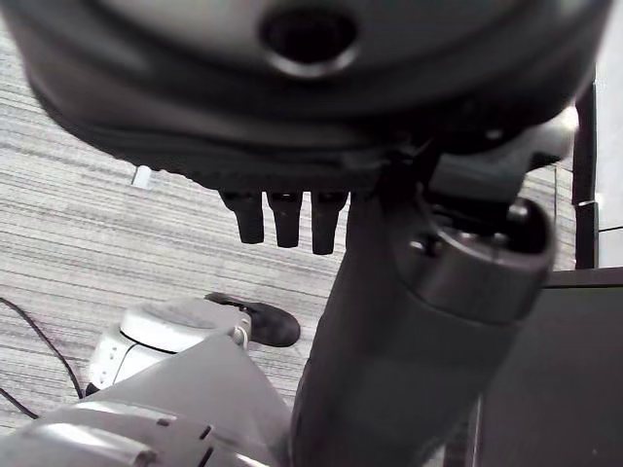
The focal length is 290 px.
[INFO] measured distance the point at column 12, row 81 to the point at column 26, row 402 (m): 0.579
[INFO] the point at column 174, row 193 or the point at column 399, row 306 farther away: point at column 174, row 193
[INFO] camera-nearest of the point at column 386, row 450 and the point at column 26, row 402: point at column 386, row 450
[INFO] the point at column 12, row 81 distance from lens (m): 0.531
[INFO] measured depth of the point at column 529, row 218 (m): 0.055
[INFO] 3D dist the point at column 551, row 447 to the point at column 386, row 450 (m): 0.318
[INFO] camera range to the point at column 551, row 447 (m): 0.281
